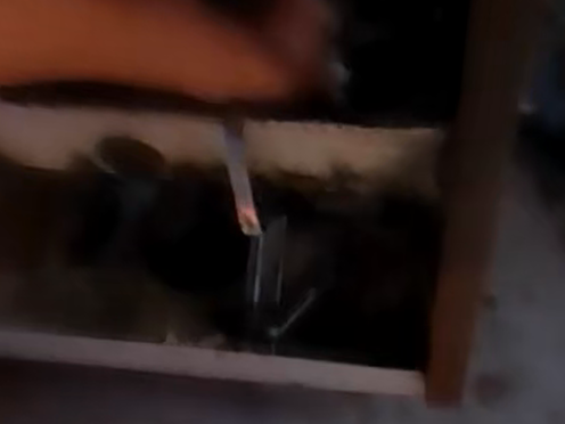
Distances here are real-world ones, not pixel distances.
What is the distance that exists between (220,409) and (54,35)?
65.2cm

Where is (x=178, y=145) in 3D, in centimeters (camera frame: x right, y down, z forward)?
(-6.6, -4.3, 60.3)

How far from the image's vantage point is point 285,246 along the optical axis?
98.1 cm

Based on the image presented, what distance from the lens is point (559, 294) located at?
1.047 metres

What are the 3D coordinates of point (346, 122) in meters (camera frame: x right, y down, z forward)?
(0.040, -0.055, 0.556)

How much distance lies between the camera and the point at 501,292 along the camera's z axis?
105.6 cm

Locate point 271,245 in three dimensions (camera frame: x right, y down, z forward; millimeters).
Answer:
(-10, 37, 985)

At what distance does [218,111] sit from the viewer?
1.837 feet

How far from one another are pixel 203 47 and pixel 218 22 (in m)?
0.017

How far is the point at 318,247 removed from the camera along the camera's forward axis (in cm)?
96.9

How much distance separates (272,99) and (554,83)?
765mm

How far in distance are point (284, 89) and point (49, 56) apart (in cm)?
17.4

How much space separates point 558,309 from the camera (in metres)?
1.035

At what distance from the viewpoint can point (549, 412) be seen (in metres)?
0.964

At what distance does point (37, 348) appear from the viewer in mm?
933

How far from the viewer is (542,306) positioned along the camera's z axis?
3.415 ft
